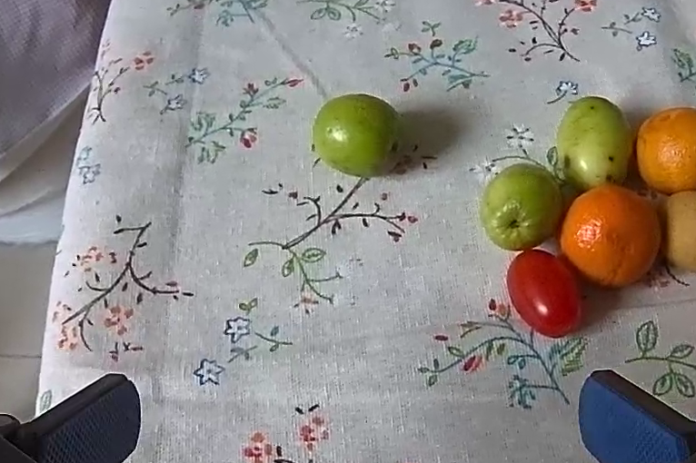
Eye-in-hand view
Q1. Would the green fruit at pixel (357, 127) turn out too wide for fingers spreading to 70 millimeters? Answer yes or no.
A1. no

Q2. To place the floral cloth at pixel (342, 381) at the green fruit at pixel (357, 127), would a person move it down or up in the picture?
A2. up

